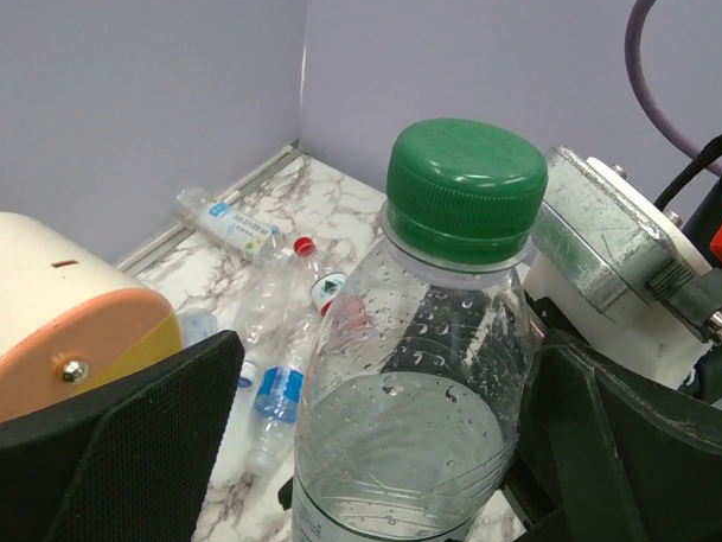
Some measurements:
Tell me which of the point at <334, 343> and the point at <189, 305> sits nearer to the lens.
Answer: point at <334, 343>
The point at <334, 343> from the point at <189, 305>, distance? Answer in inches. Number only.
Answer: 27.1
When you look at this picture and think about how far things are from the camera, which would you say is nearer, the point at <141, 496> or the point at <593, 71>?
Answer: point at <141, 496>
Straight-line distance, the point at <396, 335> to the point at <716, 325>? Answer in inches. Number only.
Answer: 2.9
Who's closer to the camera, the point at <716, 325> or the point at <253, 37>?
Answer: point at <716, 325>
